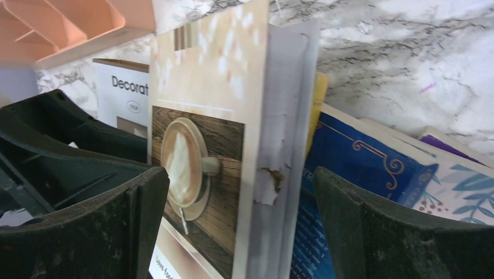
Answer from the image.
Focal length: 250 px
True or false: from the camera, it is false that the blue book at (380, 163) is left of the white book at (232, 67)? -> True.
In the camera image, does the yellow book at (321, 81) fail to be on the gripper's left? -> Yes.
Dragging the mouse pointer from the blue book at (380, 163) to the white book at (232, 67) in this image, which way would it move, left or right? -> Left.
